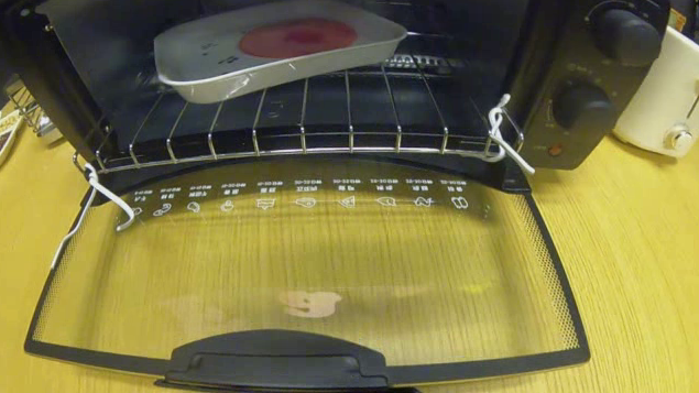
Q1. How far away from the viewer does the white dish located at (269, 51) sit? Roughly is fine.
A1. Along the camera's viewing axis, the white dish located at (269, 51) is 21 centimetres out.

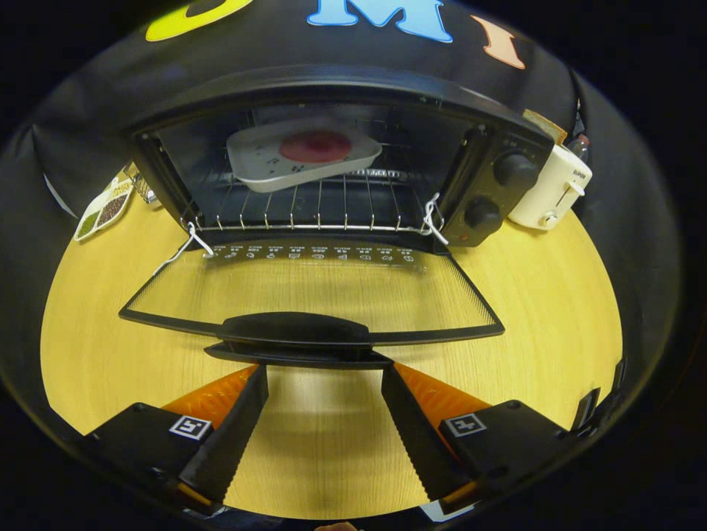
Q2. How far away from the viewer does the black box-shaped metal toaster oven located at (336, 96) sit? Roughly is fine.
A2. Along the camera's viewing axis, the black box-shaped metal toaster oven located at (336, 96) is 11 centimetres out.

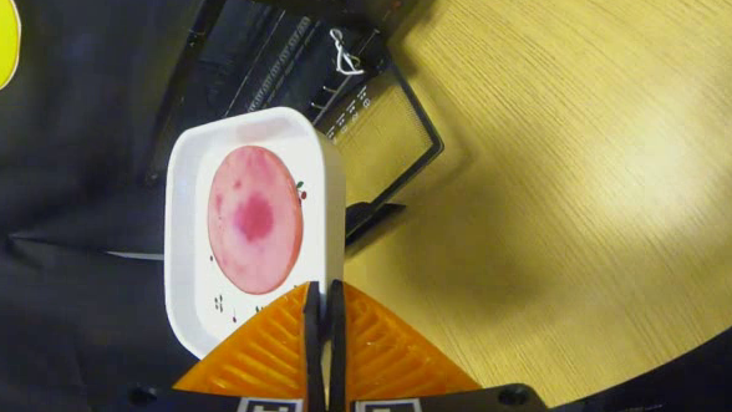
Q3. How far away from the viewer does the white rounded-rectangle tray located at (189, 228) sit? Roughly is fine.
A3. Along the camera's viewing axis, the white rounded-rectangle tray located at (189, 228) is 24 centimetres out.

